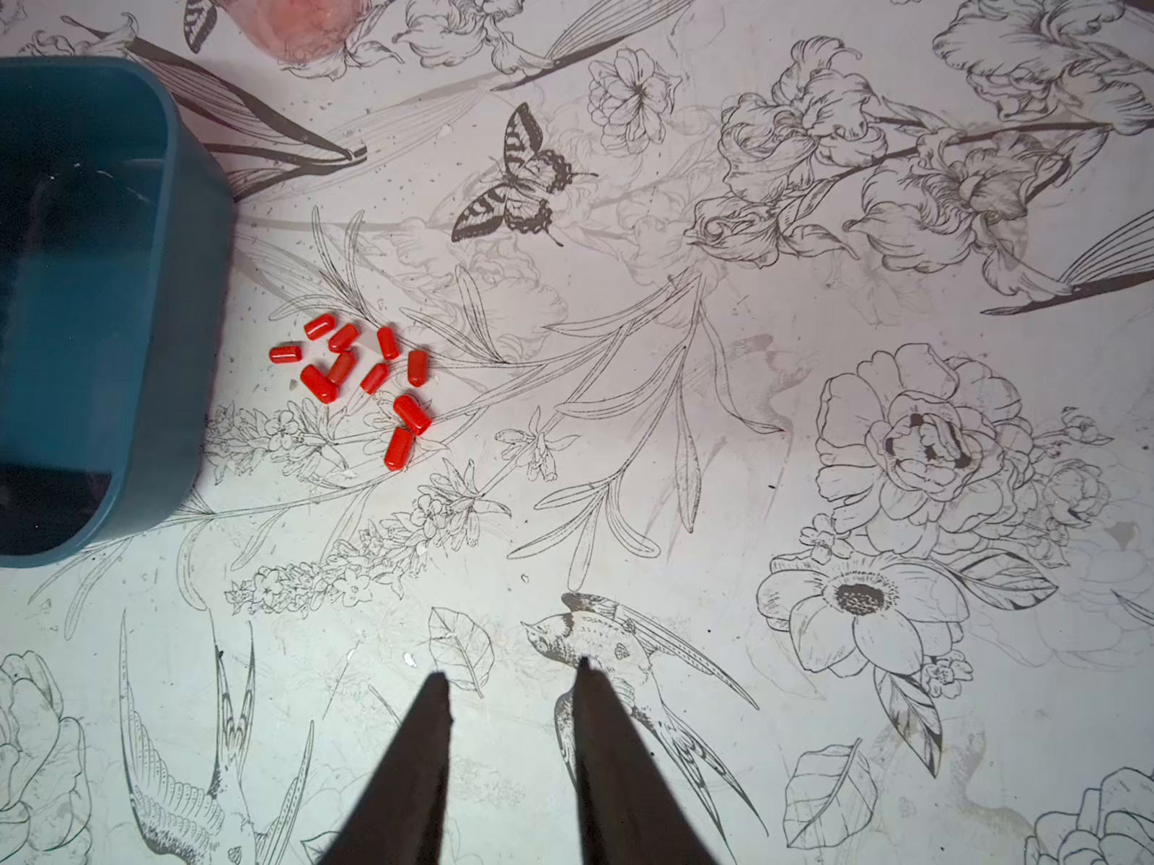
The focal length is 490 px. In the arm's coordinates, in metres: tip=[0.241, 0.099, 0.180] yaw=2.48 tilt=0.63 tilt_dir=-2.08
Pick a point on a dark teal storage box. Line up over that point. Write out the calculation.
Dark teal storage box: at (23, 394)
Spot straight below the gripper: (549, 576)
Offset right in the picture ≈ -0.334 m
Offset up in the picture ≈ 0.096 m
Picture right, in the arm's axes = (cos(yaw), sin(yaw)) = (cos(2.48), sin(2.48)) = (-0.789, 0.614)
Picture up, in the arm's axes = (-sin(yaw), cos(yaw)) = (-0.614, -0.789)
Move = offset right × picture right + offset up × picture up = -0.334 × (-0.789, 0.614) + 0.096 × (-0.614, -0.789) = (0.205, -0.281) m
New position = tip + move = (0.241, 0.099) + (0.205, -0.281) = (0.446, -0.182) m
Distance to move = √(0.205² + (-0.281)²) = 0.348 m
Already lined up (within 0.02 m)? 0.348 ≥ 0.02, so no
